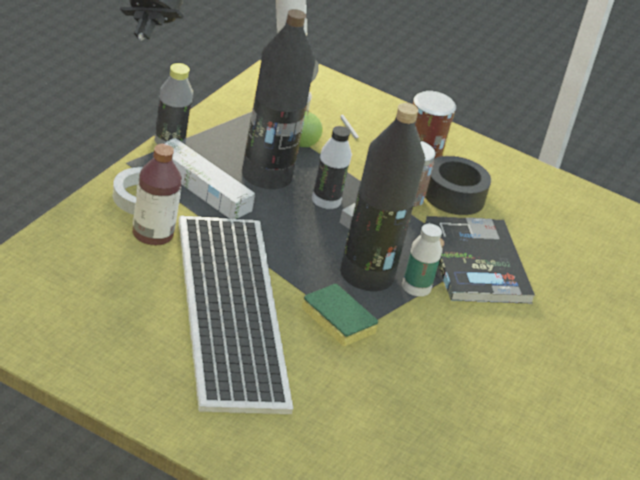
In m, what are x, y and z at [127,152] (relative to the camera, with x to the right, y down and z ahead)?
(-0.505, -0.229, 3.904)

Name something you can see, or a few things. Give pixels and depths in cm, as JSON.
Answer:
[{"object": "bottle", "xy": [384, 204], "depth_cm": 222.9}, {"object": "book", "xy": [481, 261], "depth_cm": 241.3}]

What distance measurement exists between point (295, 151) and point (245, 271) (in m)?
0.288

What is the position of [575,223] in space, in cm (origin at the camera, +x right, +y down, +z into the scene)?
(44.4, -2.9, 258.5)

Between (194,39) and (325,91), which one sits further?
(194,39)

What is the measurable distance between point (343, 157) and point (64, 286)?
0.515 metres

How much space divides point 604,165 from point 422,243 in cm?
209.8

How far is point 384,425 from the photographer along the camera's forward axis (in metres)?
2.091

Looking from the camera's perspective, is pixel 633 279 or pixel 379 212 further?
pixel 633 279

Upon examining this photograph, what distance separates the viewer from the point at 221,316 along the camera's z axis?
2.194 meters

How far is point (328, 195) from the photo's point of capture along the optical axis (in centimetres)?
247.2

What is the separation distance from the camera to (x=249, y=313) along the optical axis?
2206 millimetres

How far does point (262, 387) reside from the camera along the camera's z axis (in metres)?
2.082

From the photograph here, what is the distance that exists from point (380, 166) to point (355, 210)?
0.108m

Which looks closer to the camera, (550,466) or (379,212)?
(550,466)

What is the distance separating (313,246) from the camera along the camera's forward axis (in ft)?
7.860

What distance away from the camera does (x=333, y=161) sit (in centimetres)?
243.2

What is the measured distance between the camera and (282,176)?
2.495m
